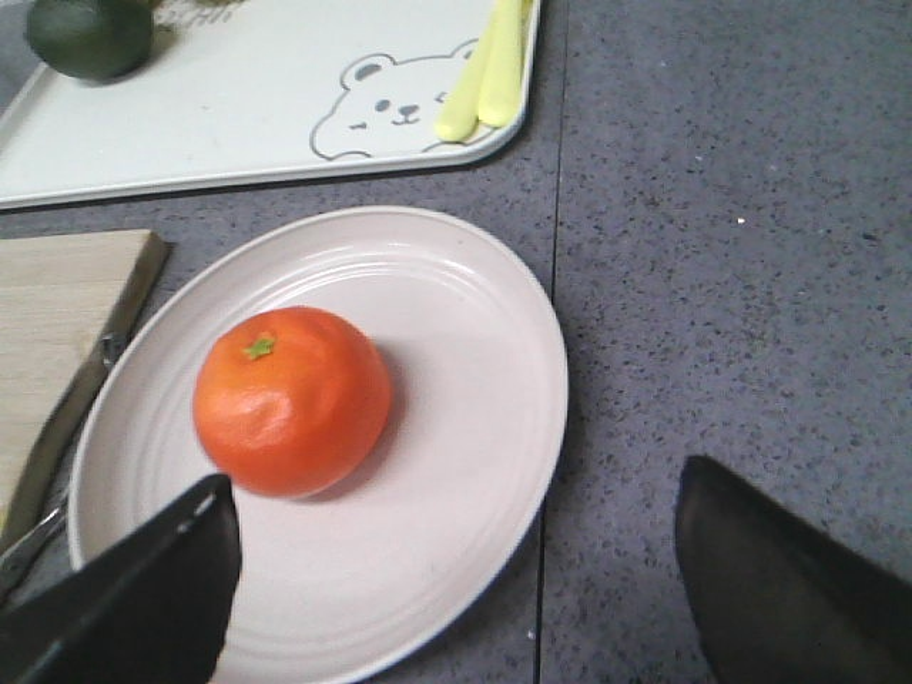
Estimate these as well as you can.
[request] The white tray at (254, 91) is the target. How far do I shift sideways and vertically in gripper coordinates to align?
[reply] It's 13 cm left and 5 cm up.
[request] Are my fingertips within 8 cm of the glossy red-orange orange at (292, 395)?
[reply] no
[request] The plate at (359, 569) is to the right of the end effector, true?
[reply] no
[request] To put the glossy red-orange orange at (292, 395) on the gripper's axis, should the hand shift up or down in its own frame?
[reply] Go down.
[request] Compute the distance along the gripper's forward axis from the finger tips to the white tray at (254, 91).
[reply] The white tray at (254, 91) is 38 cm ahead.
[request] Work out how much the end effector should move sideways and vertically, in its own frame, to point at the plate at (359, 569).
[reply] Move 4 cm left and 10 cm down.
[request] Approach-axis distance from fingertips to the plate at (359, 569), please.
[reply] About 10 cm along the axis.
